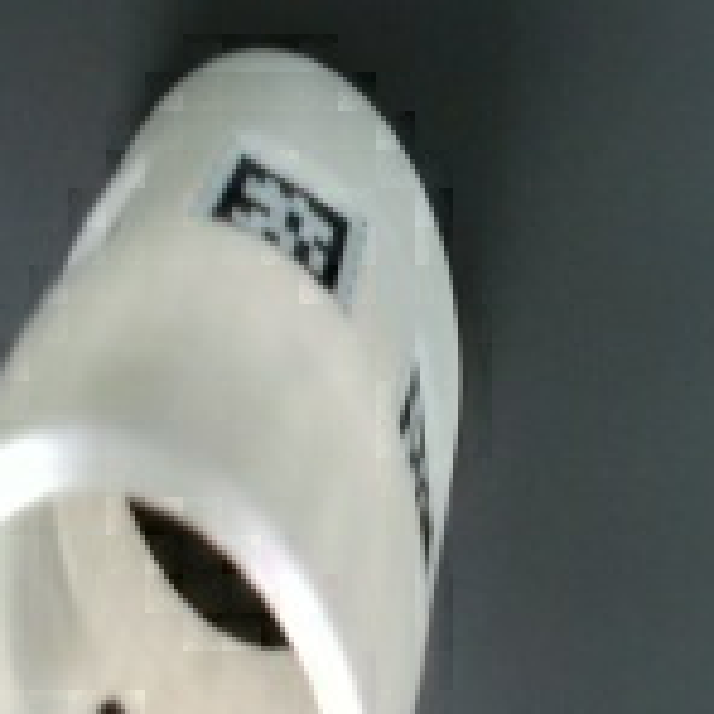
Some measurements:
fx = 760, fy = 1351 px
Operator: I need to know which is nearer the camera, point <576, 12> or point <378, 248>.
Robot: point <378, 248>
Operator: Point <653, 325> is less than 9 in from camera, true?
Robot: yes
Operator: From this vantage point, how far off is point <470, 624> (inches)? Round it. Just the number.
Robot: 8
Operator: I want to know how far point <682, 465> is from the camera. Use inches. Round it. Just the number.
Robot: 7
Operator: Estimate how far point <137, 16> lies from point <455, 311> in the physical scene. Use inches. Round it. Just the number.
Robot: 3
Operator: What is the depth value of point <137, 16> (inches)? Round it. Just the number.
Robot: 7
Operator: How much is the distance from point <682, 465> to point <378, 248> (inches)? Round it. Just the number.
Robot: 4
